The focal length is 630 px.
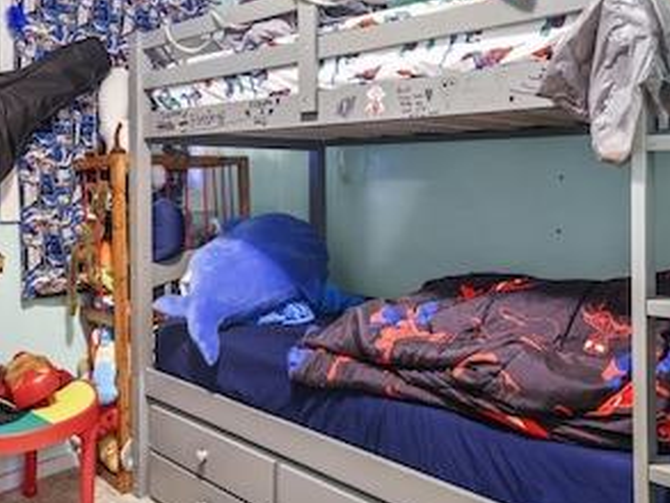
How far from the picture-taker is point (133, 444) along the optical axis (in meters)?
2.61

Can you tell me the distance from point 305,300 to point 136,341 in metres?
0.73

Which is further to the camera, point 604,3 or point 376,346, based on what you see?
point 376,346

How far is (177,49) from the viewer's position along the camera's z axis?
235cm

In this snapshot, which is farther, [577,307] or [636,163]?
[577,307]

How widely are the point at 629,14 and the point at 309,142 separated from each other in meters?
2.01

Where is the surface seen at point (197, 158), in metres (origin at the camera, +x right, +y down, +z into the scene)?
(-0.66, -0.44, 2.88)

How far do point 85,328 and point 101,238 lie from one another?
47cm

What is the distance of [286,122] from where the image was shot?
1972 mm

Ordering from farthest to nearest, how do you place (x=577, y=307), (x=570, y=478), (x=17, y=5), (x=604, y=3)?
(x=17, y=5), (x=577, y=307), (x=570, y=478), (x=604, y=3)

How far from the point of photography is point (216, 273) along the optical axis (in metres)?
2.42

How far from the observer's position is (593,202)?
8.27 feet

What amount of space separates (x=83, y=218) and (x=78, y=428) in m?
0.98

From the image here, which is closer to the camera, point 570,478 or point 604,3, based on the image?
point 604,3

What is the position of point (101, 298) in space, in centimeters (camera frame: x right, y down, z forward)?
(-104, 20, 270)

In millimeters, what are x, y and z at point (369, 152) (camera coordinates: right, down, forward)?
(153, -507, 3160)

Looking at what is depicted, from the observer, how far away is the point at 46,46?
2.51m

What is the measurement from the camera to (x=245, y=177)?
315 centimetres

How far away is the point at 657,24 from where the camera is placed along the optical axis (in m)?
1.28

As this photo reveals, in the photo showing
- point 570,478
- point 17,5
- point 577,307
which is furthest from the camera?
point 17,5

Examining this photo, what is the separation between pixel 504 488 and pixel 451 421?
0.19 metres

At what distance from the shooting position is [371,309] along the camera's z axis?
2040 mm

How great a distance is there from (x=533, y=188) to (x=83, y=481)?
6.83 feet
